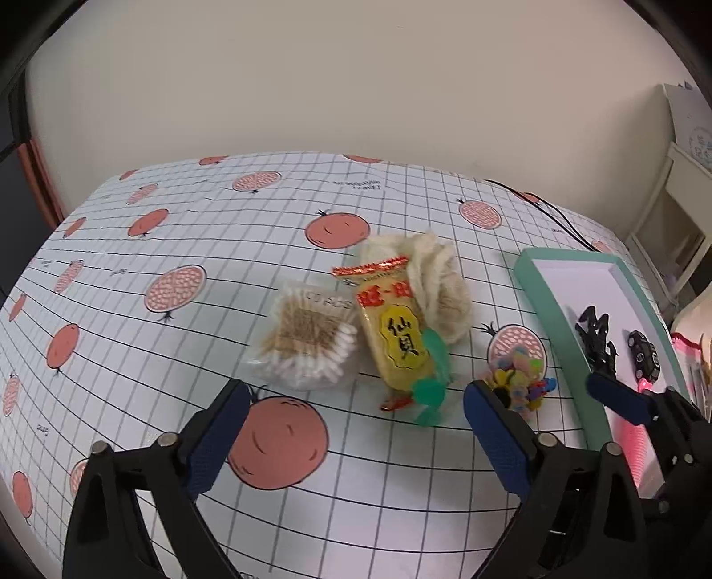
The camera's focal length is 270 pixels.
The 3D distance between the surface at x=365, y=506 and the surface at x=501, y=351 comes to 0.157 m.
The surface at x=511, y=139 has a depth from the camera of 0.359 m.
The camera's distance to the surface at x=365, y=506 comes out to 0.131 m.
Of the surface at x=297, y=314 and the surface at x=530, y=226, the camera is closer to the surface at x=297, y=314.
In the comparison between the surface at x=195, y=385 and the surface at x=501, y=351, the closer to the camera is the surface at x=195, y=385.
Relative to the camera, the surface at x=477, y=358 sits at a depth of 0.196 m.
